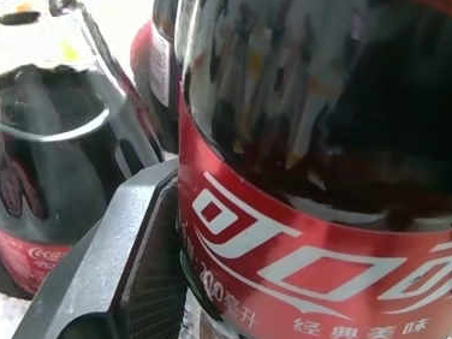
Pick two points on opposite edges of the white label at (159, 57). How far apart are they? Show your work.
Actual size ~ 2.5 cm
Endpoints: (159, 33), (159, 100)
Size in pixels = 100 - 33 = 67 px
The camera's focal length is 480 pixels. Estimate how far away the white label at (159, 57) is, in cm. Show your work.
Depth = focal length * actual size / size in pixels = 480 * 2.5 / 67 = 17.9 cm
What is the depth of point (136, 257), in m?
0.07
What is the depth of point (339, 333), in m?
0.06
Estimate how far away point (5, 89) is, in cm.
10.4
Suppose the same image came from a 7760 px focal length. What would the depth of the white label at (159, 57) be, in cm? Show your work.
Depth = focal length * actual size / size in pixels = 7760 * 2.5 / 67 = 289.6 cm
